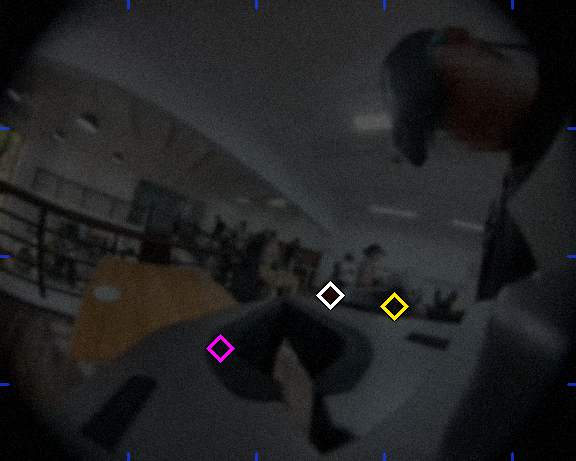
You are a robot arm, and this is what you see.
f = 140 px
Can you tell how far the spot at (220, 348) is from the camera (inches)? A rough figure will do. Around 2 in.
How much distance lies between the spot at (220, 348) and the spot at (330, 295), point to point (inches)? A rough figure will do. Looks like 8 in.
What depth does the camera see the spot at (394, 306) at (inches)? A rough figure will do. Close to 8 in.
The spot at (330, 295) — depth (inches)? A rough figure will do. Around 9 in.
